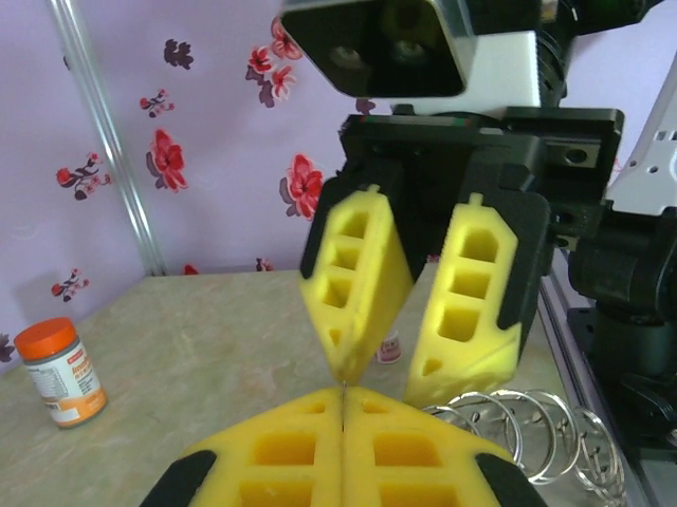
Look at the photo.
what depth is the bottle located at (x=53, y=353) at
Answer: around 0.411 metres
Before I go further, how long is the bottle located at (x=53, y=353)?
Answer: around 0.114 metres
